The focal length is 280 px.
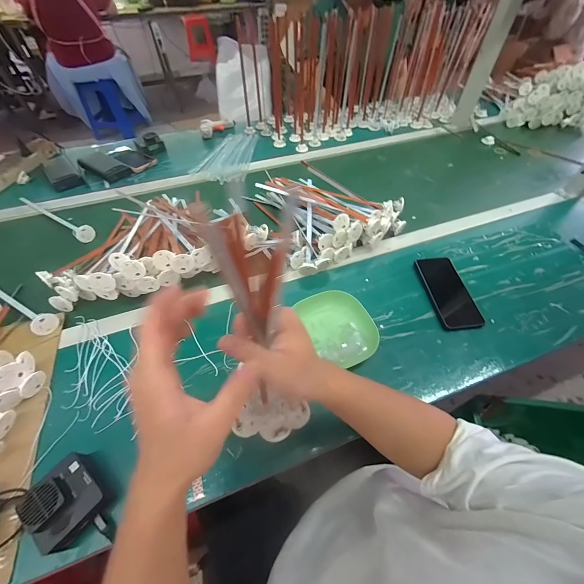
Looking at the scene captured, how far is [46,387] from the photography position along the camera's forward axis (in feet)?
1.47

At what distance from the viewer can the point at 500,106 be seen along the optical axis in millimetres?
1166

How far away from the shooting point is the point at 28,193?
0.83 meters

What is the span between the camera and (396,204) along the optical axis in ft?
2.33

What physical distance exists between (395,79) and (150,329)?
1267mm

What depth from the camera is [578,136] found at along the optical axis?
1.06 metres

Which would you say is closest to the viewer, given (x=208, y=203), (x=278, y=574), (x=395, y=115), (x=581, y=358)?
(x=278, y=574)

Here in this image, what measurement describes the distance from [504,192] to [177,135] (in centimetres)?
109.3

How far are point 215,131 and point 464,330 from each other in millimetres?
1006

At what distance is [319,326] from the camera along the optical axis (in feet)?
1.67

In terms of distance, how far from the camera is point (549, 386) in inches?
49.60

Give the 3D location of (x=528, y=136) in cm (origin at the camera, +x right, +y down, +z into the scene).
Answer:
(90.8, -59.6, 107.9)

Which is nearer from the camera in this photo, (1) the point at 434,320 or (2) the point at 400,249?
(1) the point at 434,320

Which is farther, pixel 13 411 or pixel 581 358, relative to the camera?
pixel 581 358

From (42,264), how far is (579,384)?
2.02 meters

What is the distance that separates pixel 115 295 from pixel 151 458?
1.318ft

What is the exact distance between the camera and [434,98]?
1110 mm

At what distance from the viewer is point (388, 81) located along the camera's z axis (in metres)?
1.04

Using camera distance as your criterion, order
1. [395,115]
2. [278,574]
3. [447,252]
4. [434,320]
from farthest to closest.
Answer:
1. [395,115]
2. [447,252]
3. [434,320]
4. [278,574]

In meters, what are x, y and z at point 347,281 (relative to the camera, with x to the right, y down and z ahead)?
(0.117, -0.023, 0.596)

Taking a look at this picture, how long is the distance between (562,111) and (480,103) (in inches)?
11.03

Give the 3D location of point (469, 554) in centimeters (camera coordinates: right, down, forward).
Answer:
(12.9, 19.1, 20.5)

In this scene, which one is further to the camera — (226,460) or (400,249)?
(400,249)
